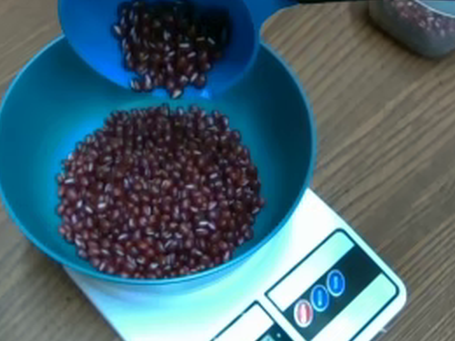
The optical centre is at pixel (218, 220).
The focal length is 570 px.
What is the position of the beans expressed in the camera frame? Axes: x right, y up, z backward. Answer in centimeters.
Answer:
(-3.4, 1.6, -33.0)
